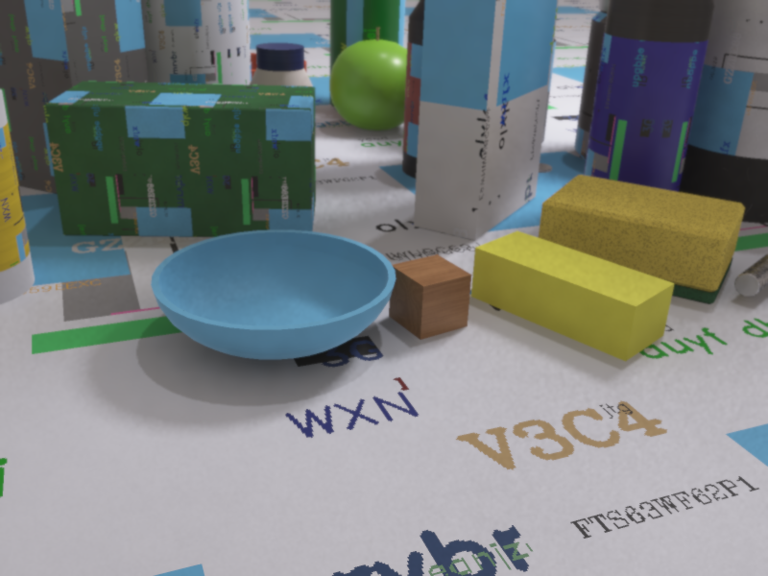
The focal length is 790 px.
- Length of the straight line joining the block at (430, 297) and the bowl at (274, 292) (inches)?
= 3.0
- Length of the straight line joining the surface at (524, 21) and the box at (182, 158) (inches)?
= 7.7
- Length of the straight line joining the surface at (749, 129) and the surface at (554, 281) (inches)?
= 8.2
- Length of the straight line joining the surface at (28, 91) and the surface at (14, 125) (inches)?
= 1.1
